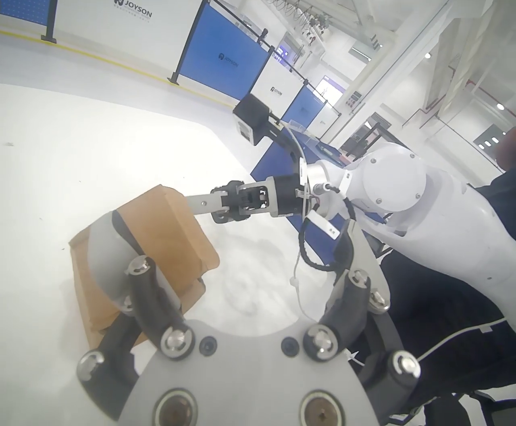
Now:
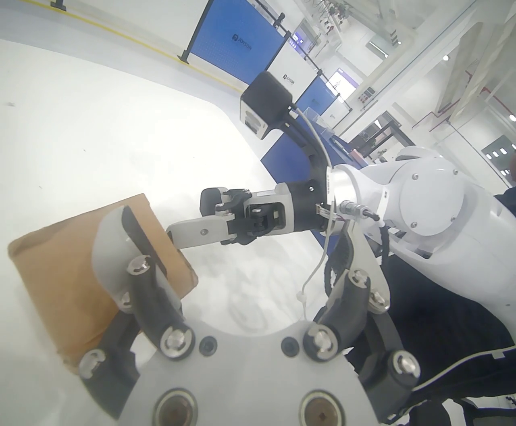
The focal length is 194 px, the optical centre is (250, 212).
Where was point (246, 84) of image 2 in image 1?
[236, 100]
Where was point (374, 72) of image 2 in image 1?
[359, 76]
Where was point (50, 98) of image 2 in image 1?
[47, 134]
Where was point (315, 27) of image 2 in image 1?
[298, 39]
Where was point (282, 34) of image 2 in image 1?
[266, 49]
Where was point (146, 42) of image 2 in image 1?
[136, 68]
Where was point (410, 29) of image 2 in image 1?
[390, 32]
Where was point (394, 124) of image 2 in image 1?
[379, 125]
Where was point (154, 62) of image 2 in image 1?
[145, 86]
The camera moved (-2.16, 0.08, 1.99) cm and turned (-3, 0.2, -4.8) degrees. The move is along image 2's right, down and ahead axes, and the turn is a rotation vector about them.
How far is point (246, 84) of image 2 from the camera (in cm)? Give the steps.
In image 1: (236, 100)
Lens distortion: small
Without the rotation = (236, 100) rotated by (3, -0.2, 4.8) degrees = (245, 85)
Shift in x = 245 − 246 = -1 px, too small to triangulate
Depth by eye ≈ 352.5 cm
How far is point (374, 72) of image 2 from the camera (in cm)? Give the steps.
In image 1: (359, 76)
Lens distortion: too large to triangulate
Depth by eye ≈ 479.3 cm
